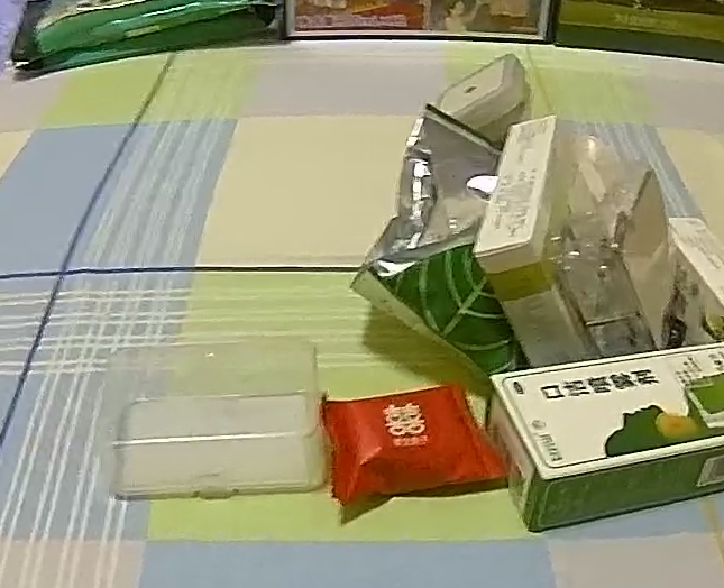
**Question:** Can you tell if pixel (670, 107) is closer to the camera than pixel (670, 458)?
[1] No
[2] Yes
**Answer:** 1

**Question:** What's the 3D distance pixel (274, 11) to pixel (423, 570)?
[1] 12.0 centimeters
[2] 108.6 centimeters
[3] 25.0 centimeters
[4] 52.1 centimeters
**Answer:** 4

**Question:** Which lies at the greater depth: pixel (388, 379) or pixel (423, 570)?
[1] pixel (388, 379)
[2] pixel (423, 570)
**Answer:** 1

**Question:** Which is the far one, pixel (589, 423) or pixel (390, 30)?
[1] pixel (589, 423)
[2] pixel (390, 30)
**Answer:** 2

**Question:** Tell me the distance between the camera and pixel (274, 11).
[1] 67.1 centimeters
[2] 141.1 centimeters
**Answer:** 1

**Question:** Any idea how far pixel (589, 423) is from pixel (388, 379)?
[1] 22.0 centimeters
[2] 14.9 centimeters
[3] 10.1 centimeters
**Answer:** 3

**Question:** I'd like to know the distance between pixel (670, 458) and pixel (390, 30).
[1] 18.1 centimeters
[2] 79.8 centimeters
[3] 48.6 centimeters
[4] 29.6 centimeters
**Answer:** 3

